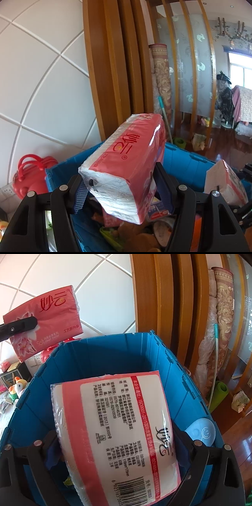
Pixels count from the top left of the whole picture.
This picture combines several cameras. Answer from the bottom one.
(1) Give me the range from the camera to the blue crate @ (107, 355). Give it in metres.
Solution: approximately 0.516 metres
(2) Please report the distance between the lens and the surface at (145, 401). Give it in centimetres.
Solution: approximately 8.5 centimetres
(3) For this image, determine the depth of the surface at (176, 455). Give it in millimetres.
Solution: approximately 77 millimetres
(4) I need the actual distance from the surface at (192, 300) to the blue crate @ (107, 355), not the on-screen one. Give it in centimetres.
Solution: approximately 59.8 centimetres
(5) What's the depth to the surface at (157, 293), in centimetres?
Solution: approximately 50.6 centimetres
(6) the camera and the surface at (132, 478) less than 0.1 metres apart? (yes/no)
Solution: yes
